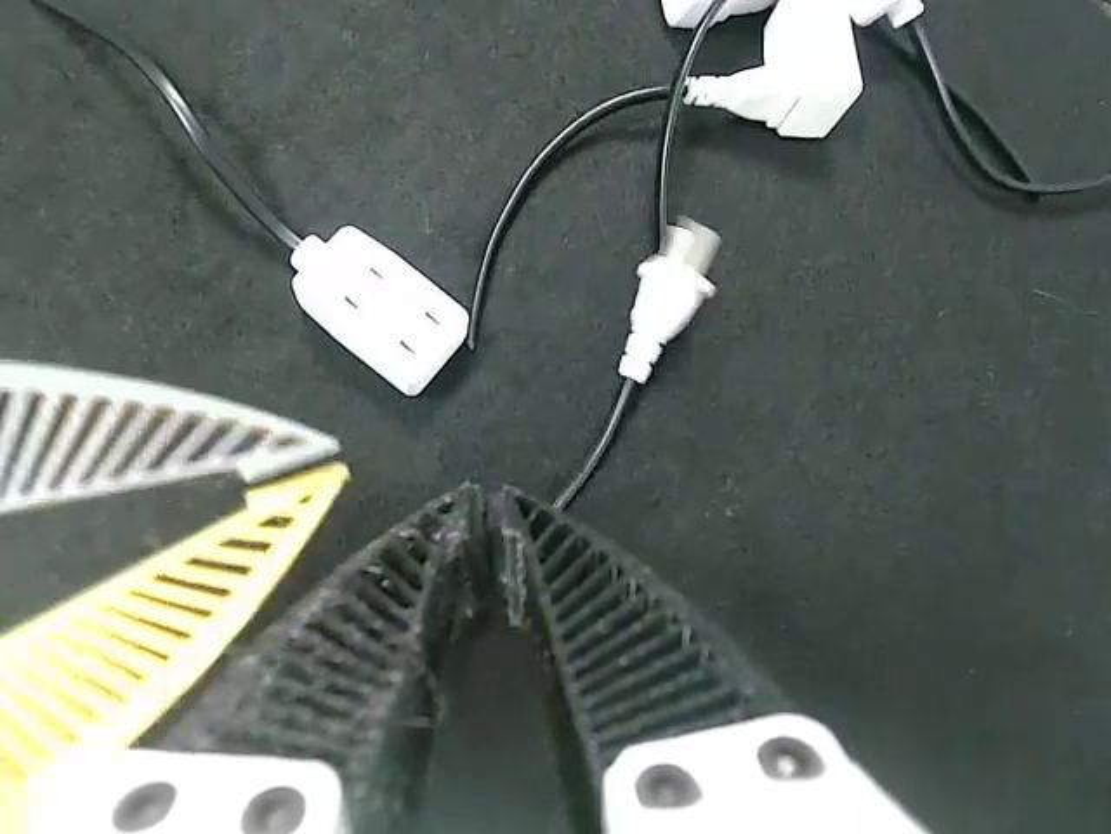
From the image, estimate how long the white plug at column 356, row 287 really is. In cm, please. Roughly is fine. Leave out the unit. 6
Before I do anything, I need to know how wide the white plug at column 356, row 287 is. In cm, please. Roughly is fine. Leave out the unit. 3
